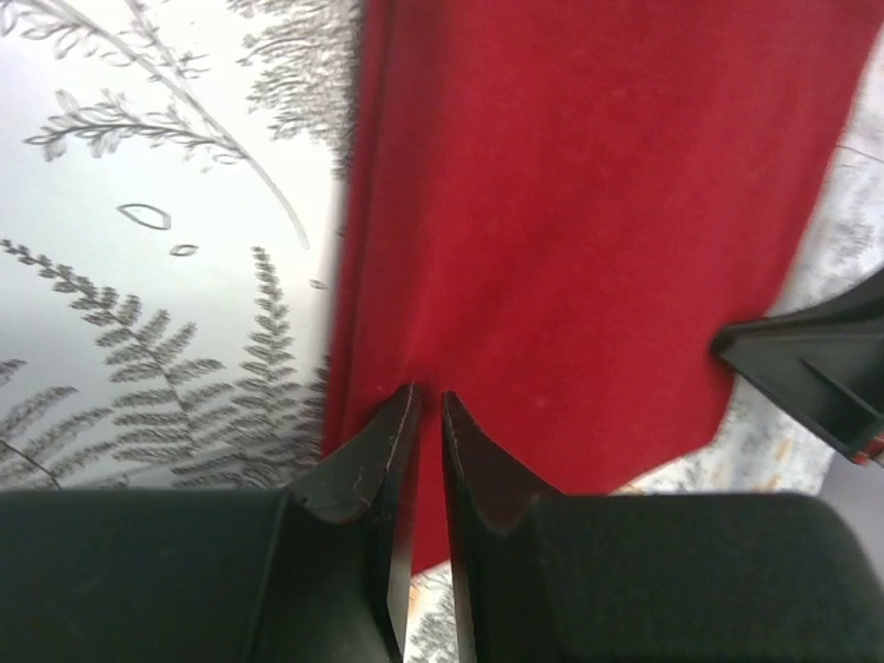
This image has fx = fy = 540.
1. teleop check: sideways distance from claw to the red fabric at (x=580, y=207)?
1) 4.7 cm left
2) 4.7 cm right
2
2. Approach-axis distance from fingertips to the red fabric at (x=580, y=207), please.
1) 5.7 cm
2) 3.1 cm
1
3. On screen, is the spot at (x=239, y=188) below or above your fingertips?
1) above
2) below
1
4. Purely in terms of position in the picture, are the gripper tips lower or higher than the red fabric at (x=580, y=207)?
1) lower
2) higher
1
